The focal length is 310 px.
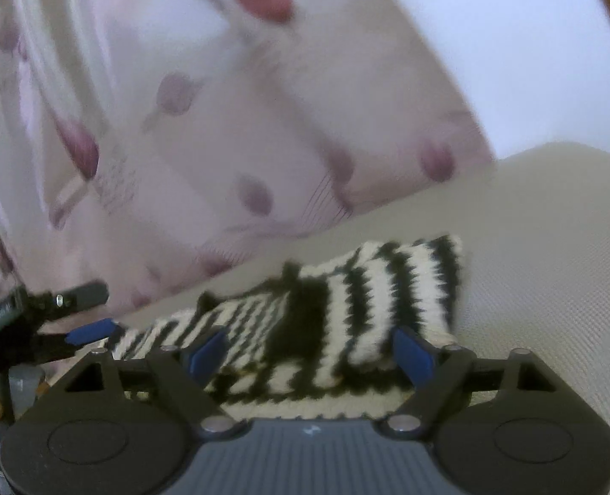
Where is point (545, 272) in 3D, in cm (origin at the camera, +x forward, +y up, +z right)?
(17.6, -1.7, 16.9)

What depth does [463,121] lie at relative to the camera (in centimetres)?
41.9

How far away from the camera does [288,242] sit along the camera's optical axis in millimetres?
558

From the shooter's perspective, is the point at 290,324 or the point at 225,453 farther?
the point at 290,324

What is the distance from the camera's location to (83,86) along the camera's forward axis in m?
0.438

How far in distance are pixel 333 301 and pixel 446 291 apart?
10.8cm

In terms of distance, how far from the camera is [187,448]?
0.152 ft

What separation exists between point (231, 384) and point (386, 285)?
0.157 meters

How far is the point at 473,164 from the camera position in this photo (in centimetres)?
44.4

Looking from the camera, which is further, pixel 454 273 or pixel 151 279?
pixel 151 279

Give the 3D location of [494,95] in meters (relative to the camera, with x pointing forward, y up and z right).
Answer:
(0.392, 0.241, 0.296)

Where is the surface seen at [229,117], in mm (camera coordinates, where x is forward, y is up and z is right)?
(482, 214, -125)

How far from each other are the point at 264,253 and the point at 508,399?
0.531m

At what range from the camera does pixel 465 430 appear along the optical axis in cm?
4.8

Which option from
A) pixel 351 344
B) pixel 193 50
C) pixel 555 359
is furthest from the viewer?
pixel 193 50

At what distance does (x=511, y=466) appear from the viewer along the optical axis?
3.6 cm

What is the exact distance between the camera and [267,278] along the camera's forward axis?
434 millimetres

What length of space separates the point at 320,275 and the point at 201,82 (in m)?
0.377

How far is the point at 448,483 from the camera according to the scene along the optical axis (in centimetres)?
3.7

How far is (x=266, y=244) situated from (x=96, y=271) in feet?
1.560

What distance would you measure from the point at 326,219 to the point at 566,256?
0.397 meters

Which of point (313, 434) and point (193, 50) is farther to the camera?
point (193, 50)

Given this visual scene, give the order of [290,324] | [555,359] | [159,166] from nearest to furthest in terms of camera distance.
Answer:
1. [555,359]
2. [290,324]
3. [159,166]
